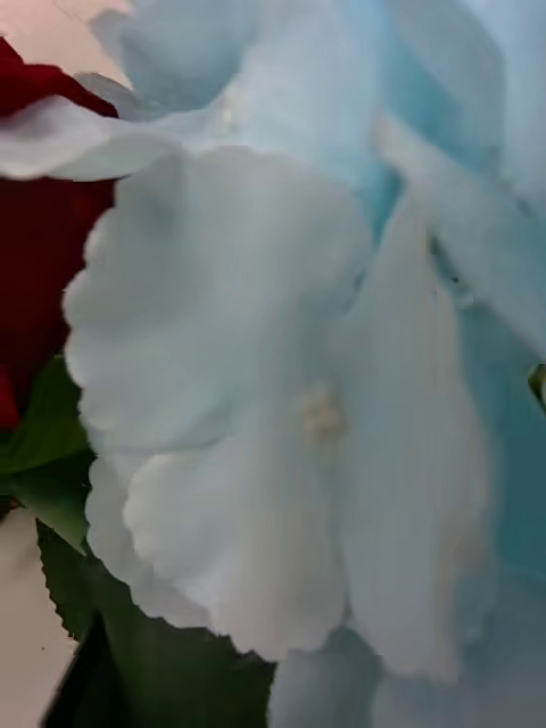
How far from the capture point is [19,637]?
0.333ft

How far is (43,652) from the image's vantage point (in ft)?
0.335

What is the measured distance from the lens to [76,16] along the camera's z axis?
0.122m

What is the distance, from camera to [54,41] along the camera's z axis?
12.1 centimetres

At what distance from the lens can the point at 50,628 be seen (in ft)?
0.338

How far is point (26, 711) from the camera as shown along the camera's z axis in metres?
0.099
